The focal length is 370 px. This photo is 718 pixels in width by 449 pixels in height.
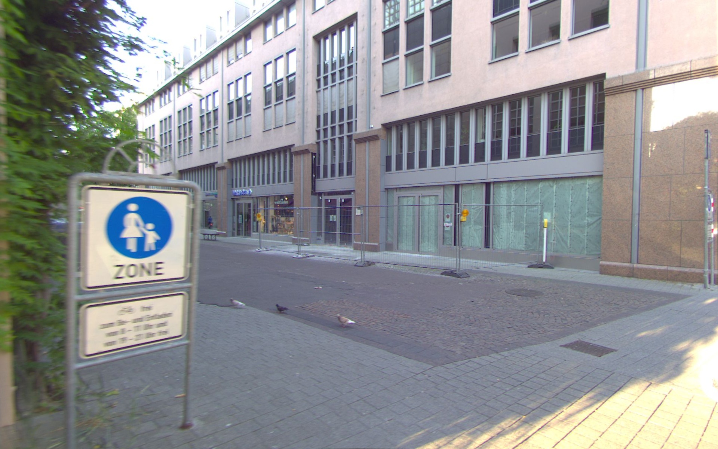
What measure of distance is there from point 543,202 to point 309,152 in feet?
42.0

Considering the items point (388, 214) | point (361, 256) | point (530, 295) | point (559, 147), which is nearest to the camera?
point (530, 295)

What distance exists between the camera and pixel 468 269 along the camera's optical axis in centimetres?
1108

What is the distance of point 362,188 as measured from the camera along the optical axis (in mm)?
17639

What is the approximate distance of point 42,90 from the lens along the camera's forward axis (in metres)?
2.81

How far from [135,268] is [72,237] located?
376 millimetres

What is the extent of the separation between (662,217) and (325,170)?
1455 centimetres

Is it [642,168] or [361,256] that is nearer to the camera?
[642,168]

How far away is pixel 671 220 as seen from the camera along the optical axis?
31.9 feet

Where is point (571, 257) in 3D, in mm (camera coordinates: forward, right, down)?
(11777, 6698, 920)

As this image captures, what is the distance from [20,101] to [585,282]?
10.4 meters

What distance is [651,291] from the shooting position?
802cm

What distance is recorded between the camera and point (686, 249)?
9.51m

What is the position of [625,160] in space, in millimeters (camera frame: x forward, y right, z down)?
(10396, 7436, -1799)

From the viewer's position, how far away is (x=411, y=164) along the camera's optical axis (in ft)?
52.2

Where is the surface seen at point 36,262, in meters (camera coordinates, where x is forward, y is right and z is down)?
(3.02, -2.67, 0.28)

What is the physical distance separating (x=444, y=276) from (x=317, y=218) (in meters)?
12.1

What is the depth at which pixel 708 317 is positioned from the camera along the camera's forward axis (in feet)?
20.0

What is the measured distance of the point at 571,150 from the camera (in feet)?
38.0

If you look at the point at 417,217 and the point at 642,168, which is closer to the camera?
the point at 642,168

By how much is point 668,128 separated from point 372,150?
10604mm

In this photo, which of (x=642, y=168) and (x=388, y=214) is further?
(x=388, y=214)

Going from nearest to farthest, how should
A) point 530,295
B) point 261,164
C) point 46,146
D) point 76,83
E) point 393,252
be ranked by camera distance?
point 76,83
point 46,146
point 530,295
point 393,252
point 261,164
